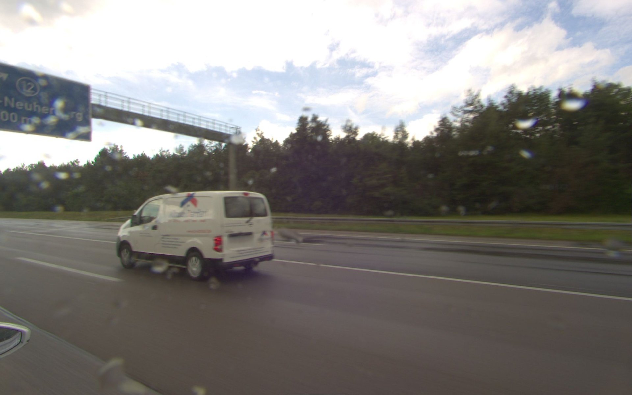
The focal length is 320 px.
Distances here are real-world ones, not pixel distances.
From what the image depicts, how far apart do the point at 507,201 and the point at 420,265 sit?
1070 inches

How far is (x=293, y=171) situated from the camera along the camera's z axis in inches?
1350

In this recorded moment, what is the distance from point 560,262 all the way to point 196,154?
47691 mm

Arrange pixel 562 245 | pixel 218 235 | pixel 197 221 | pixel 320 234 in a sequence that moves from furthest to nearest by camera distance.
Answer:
pixel 320 234, pixel 562 245, pixel 197 221, pixel 218 235

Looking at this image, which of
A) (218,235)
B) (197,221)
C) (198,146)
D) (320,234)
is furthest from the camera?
(198,146)

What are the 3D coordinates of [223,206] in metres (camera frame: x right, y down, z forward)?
(-1.82, 0.05, 6.31)

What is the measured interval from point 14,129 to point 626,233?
100.0 ft

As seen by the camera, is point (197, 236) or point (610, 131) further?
point (610, 131)

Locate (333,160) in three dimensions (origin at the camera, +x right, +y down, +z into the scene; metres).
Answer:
(1.71, -4.05, 31.91)

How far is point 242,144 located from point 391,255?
35.9 m

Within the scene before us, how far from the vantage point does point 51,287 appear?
6170mm

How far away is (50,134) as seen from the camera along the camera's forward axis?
19196 millimetres

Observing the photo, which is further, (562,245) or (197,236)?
(562,245)

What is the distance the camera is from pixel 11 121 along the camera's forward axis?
17.7 m

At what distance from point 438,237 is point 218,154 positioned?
4808 centimetres

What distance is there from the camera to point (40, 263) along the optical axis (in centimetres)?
881

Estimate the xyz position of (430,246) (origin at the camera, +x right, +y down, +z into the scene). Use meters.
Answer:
(4.30, 1.56, 12.21)

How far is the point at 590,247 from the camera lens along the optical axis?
12.0 m

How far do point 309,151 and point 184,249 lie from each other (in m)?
28.1

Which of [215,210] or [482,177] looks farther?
[482,177]

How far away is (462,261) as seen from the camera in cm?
899

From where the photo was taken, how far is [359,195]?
2971 centimetres

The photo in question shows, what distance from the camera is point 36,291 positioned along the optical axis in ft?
19.5
